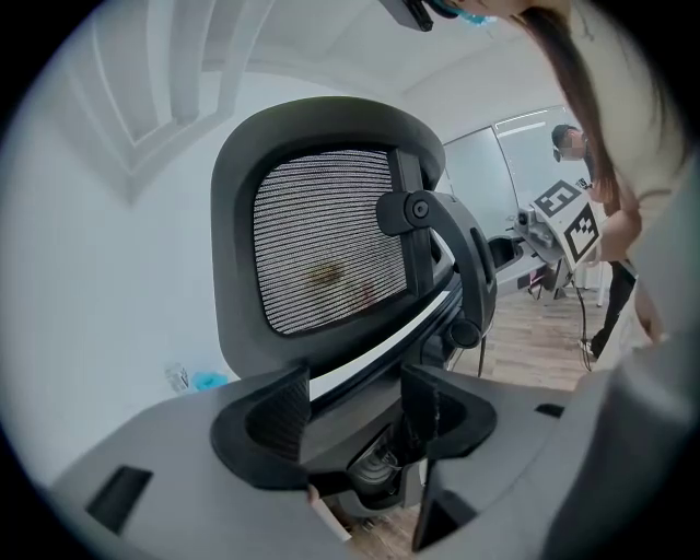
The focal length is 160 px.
Please compare pixel x=238, y=178 and pixel x=304, y=207 and say which is nearer to the camera. Answer in a sentence. -> Of pixel x=304, y=207 and pixel x=238, y=178, the one nearer the lens is pixel x=238, y=178.
Checking: how far is pixel x=270, y=347 from my camera right now? I need it in cm. Answer in a sentence. -> In this image, the depth of pixel x=270, y=347 is roughly 8.4 centimeters.
Estimate the camera's range to pixel x=327, y=264. I need it in cm. Answer in a sentence. -> The estimated depth of pixel x=327, y=264 from the camera is 10.4 centimeters.
